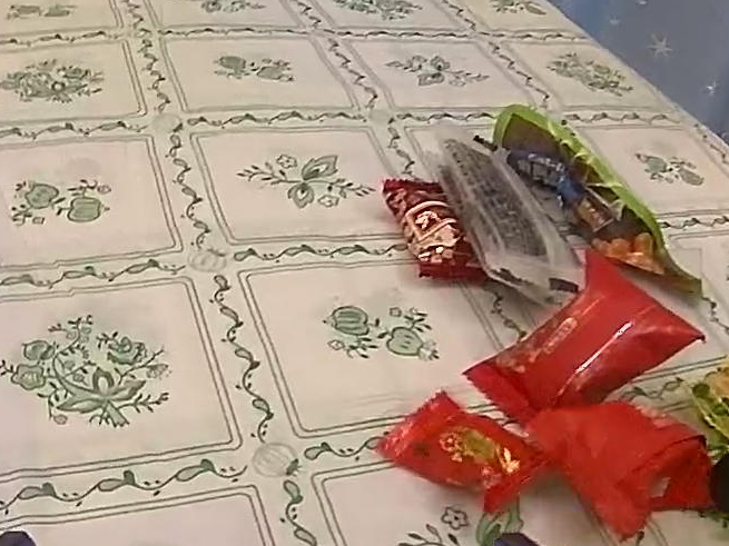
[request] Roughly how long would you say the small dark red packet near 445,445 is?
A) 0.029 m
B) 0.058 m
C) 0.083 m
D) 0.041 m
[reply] D
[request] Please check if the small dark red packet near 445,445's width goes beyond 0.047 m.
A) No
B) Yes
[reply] A
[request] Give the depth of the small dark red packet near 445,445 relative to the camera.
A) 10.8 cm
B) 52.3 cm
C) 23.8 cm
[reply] C
